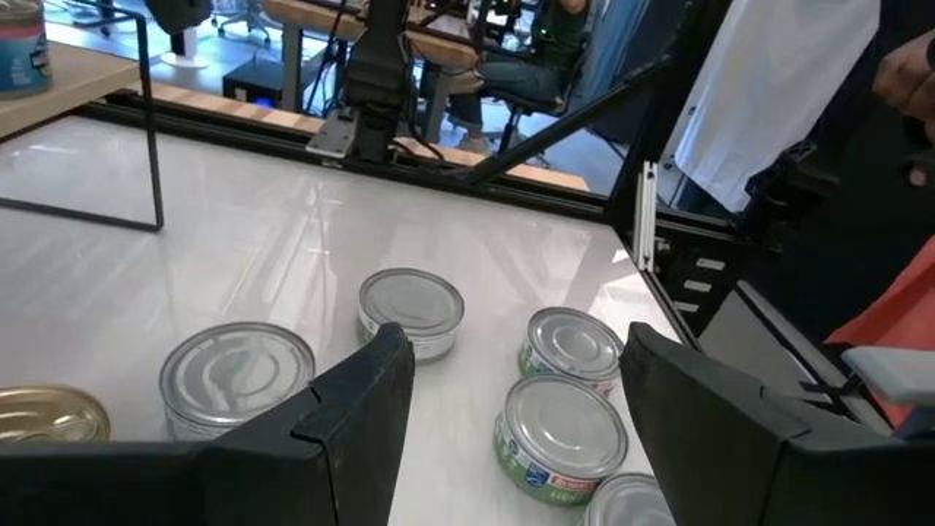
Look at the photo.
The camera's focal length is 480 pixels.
Q: What distance is the silver tin @ (573, 348) from the camera at?
A: 26.9 centimetres
B: 38.3 centimetres
C: 19.0 centimetres
D: 13.3 centimetres
A: B: 38.3 centimetres
Q: Could you estimate how far the silver-lidded tin @ (241, 366) is from the fingertips of the gripper?
A: 48.2 centimetres
B: 24.1 centimetres
A: B: 24.1 centimetres
Q: In the wrist camera image, what side-to-side and up-down translation aligns the tool tip with the gold lid?
A: left by 21.3 centimetres / up by 8.8 centimetres
B: right by 21.3 centimetres / down by 8.8 centimetres
C: left by 21.3 centimetres / down by 8.8 centimetres
D: right by 21.3 centimetres / up by 8.8 centimetres
A: C: left by 21.3 centimetres / down by 8.8 centimetres
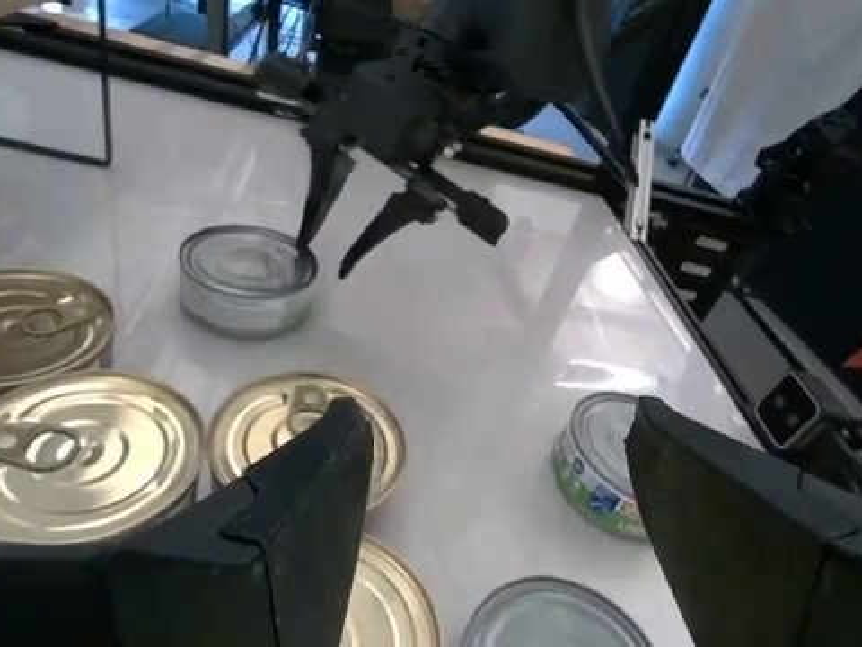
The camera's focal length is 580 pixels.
Q: What distance is the gold lid @ (72, 460) from the camera at?
A: 36.4 centimetres
B: 21.8 centimetres
A: B: 21.8 centimetres
Q: Could you estimate how far the silver-lidded tin @ (248, 275) is from the fingertips of the gripper?
A: 55.4 centimetres
B: 28.8 centimetres
C: 106.7 centimetres
D: 205.6 centimetres
A: B: 28.8 centimetres
Q: In the wrist camera image, what side-to-side and up-down translation aligns the tool tip with the gold lid @ (72, 460)?
A: right by 15.1 centimetres / down by 6.6 centimetres
B: right by 15.1 centimetres / up by 6.6 centimetres
C: left by 15.1 centimetres / down by 6.6 centimetres
D: left by 15.1 centimetres / up by 6.6 centimetres
A: C: left by 15.1 centimetres / down by 6.6 centimetres
